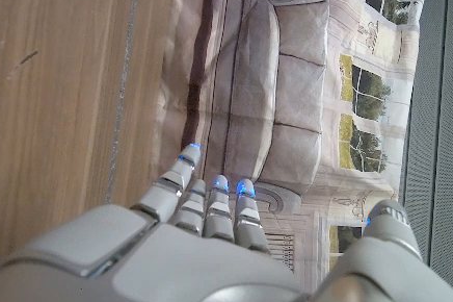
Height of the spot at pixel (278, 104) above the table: 317 millimeters
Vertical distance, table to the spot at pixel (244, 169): 247 millimeters
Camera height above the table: 133 millimeters
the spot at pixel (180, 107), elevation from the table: 60 millimeters
